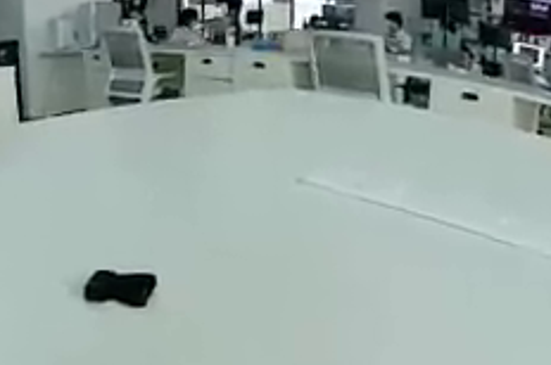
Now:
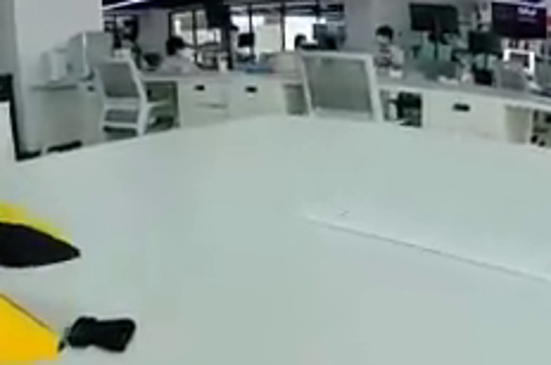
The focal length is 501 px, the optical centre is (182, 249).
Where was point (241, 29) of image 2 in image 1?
[249, 6]
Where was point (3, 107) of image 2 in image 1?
[8, 72]
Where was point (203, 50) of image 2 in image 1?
[210, 25]
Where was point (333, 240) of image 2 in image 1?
[349, 209]
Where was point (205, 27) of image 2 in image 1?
[214, 2]
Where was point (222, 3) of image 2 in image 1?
out of view
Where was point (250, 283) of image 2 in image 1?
[267, 245]
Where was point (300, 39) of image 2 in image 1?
[313, 19]
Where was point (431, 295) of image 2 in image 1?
[450, 268]
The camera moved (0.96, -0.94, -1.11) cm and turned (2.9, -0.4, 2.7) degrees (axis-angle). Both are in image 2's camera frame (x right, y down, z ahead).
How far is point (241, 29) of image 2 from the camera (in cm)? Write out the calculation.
In image 1: (249, 6)
Lens distortion: too large to triangulate
Depth ≈ 534.4 cm
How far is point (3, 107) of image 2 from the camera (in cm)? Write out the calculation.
In image 1: (8, 72)
Lens distortion: too large to triangulate
Depth ≈ 209.6 cm
